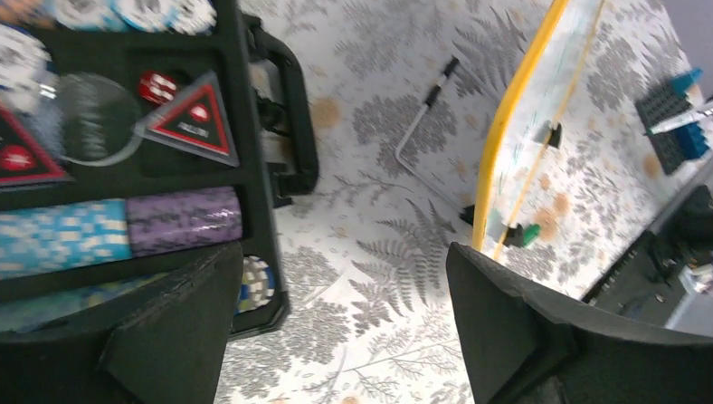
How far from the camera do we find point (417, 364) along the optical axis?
0.386m

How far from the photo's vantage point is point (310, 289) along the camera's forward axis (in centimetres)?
35.0

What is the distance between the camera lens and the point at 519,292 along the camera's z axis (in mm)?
95

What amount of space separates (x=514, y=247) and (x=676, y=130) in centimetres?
40.1

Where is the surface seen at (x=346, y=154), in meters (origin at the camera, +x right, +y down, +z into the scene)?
(-0.010, -0.047, 0.383)

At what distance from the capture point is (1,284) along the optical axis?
216mm

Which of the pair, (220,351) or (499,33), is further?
(499,33)

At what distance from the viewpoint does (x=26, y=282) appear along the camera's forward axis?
221 millimetres

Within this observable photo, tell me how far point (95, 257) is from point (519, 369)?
0.800 ft

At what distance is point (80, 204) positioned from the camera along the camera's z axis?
23.4 centimetres

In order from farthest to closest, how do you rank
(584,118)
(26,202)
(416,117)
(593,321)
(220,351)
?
(584,118) → (416,117) → (26,202) → (220,351) → (593,321)

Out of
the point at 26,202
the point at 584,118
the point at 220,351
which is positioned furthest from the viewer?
the point at 584,118

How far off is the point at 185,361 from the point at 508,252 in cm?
42.4

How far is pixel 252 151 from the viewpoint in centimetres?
29.1

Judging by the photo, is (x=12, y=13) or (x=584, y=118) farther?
(x=584, y=118)

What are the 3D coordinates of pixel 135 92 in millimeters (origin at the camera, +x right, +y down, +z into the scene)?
(-153, -75, 265)

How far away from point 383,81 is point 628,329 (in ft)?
1.220

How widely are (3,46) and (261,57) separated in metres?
0.162

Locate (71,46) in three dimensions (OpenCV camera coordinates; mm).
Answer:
(-185, -101, 248)

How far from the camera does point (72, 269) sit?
0.231 metres

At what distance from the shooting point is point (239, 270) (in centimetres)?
14.1

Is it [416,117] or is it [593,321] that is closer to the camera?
[593,321]

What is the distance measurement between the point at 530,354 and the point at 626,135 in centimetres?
64.0
